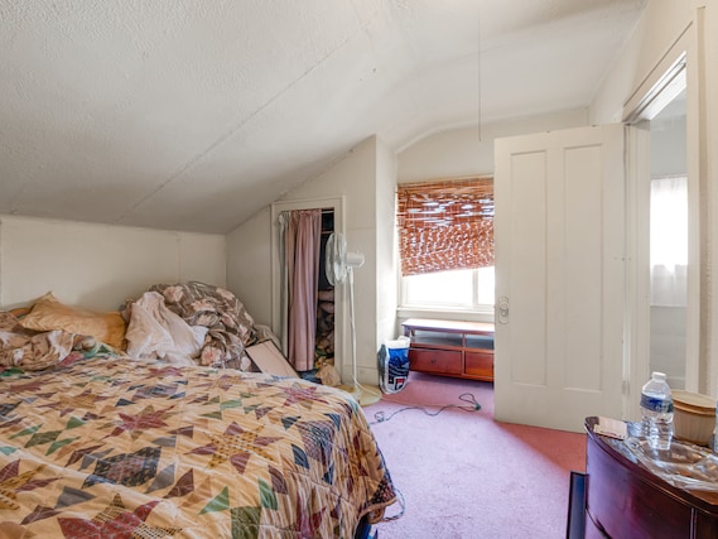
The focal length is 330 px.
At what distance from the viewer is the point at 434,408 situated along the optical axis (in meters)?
2.84

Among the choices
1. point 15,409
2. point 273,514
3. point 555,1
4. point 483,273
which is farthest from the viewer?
point 483,273

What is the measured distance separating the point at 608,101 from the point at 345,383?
3283mm

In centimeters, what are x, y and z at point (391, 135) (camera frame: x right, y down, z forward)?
(33, -137, 344)

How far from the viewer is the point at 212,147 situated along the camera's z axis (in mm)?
2373

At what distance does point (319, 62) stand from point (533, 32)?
54.6 inches

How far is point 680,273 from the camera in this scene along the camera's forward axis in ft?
8.87

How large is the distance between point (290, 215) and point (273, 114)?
132 cm

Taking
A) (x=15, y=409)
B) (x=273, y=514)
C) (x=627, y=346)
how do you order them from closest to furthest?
(x=273, y=514)
(x=15, y=409)
(x=627, y=346)

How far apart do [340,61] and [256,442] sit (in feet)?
7.08

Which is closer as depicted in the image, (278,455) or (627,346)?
(278,455)

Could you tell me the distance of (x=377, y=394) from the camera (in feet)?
10.3

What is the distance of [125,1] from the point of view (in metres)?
1.34

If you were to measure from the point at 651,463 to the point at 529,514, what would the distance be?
116 centimetres

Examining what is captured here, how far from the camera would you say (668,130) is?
2.77 meters

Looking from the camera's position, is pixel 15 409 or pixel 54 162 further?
pixel 54 162

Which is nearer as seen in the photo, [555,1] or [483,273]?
[555,1]

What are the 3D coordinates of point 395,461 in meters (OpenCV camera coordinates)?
(0.23, 1.20, 2.08)

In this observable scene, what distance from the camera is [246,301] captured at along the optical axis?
382cm

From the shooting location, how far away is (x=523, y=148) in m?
2.48

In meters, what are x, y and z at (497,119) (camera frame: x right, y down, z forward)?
(1.43, -1.55, 3.48)

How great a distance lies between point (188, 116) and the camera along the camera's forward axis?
202 cm

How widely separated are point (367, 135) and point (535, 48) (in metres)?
1.46
